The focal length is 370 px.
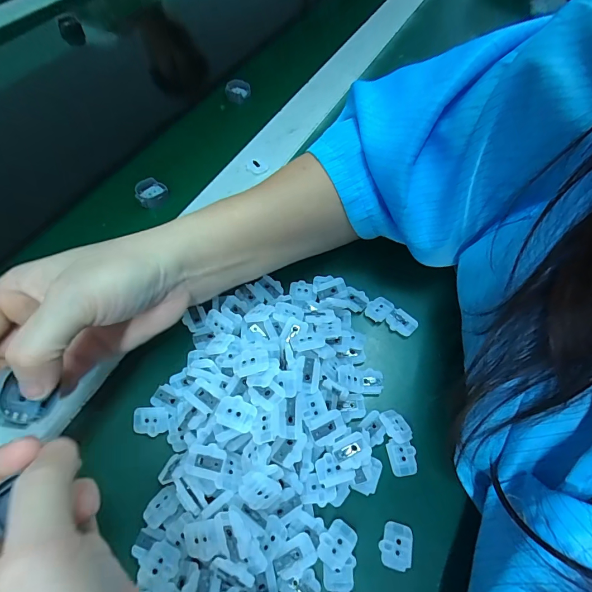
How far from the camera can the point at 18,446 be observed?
169 mm

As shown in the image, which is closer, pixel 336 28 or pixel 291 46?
pixel 291 46

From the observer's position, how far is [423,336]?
0.919 ft

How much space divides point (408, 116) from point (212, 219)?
141 mm

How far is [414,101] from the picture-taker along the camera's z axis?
0.786 feet

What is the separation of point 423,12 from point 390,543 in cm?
68.8

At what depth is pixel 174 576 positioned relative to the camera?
0.188 meters

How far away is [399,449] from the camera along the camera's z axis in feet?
0.755

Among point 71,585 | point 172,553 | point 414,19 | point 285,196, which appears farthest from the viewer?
point 414,19

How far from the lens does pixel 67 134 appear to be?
737mm

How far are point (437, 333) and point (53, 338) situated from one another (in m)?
0.246

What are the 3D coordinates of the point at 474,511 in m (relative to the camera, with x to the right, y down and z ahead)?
(0.104, 0.126, 0.217)

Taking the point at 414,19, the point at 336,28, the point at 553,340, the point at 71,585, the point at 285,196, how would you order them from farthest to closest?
the point at 336,28 → the point at 414,19 → the point at 285,196 → the point at 553,340 → the point at 71,585

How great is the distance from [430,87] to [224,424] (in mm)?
242

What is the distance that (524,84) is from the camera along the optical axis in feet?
0.638

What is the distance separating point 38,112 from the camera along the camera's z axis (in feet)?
2.225

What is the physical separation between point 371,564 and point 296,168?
0.807 ft

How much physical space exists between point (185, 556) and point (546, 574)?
0.542 ft

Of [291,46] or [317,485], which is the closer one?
[317,485]

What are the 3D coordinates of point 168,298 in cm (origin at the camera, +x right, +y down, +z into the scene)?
(-7.2, 0.1, 20.8)

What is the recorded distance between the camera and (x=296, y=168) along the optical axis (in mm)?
258

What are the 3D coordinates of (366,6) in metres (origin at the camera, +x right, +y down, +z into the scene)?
(0.148, -0.607, 0.776)
